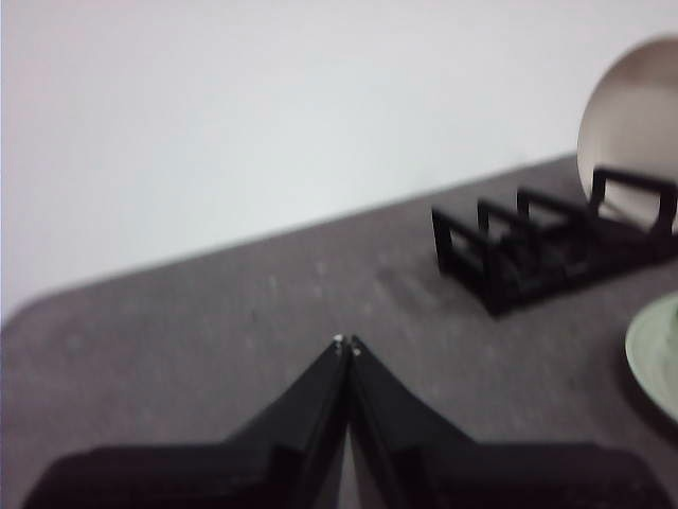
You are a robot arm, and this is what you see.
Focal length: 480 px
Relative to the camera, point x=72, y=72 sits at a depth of 66.3 centimeters.
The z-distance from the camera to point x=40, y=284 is 73.8 centimeters.
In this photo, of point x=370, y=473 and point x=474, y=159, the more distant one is point x=474, y=159.
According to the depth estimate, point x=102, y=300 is 67.7 centimeters from the camera.
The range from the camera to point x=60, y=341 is 58.5 centimeters.
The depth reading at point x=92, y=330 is 59.5 centimeters.
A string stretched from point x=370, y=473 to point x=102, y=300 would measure 68.0 centimeters.
